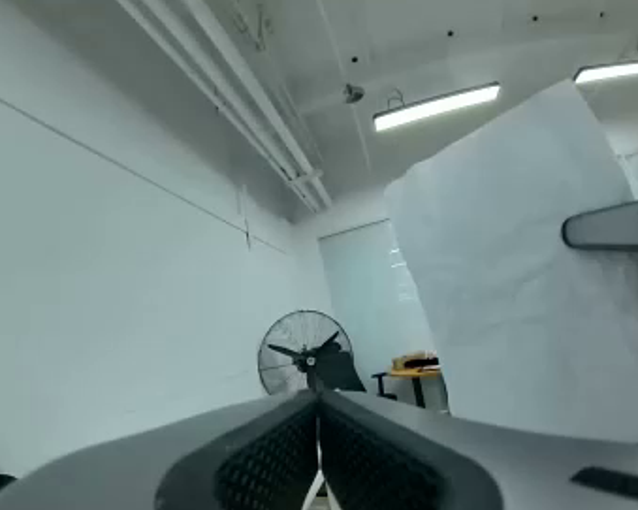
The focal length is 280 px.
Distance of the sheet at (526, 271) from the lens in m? About 0.19m.
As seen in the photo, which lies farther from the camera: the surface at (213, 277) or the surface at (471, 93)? The surface at (471, 93) sits farther back.
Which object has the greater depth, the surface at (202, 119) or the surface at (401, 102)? Farther: the surface at (401, 102)
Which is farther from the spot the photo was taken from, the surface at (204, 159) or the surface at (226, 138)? The surface at (226, 138) is the farther one.
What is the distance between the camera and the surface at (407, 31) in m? Estimated at 2.19m.
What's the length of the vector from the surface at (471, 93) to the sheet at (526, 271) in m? I'd say 2.45m.
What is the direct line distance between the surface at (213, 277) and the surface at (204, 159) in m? I'd say 0.87m.
